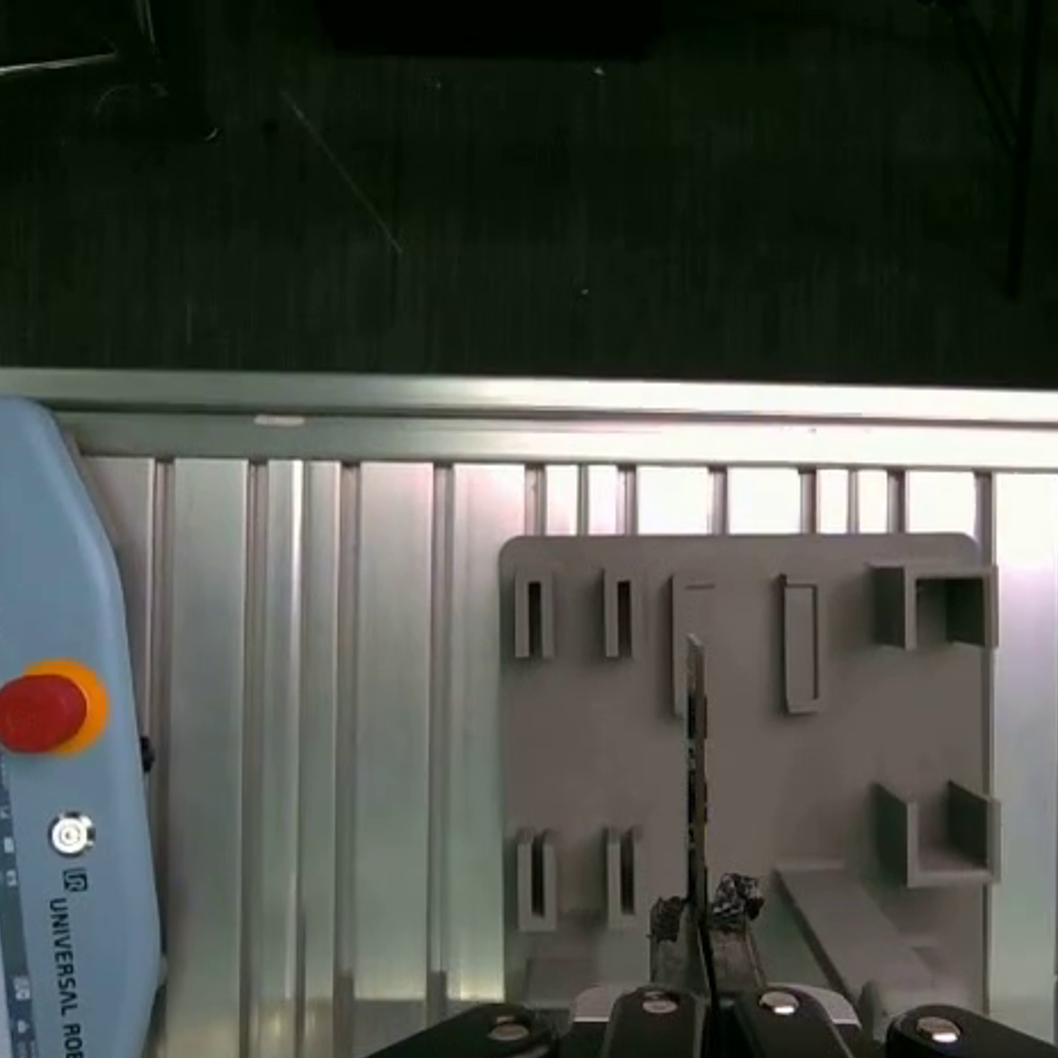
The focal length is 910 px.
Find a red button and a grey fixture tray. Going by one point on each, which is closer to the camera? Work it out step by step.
Red button: at (37, 712), depth ≈ 32.7 cm
Grey fixture tray: at (849, 644), depth ≈ 39.0 cm
Compare the depths: 32.7 < 39.0
Answer: red button
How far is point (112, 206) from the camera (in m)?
1.173
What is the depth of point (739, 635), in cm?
38.7
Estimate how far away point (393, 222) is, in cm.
118.8
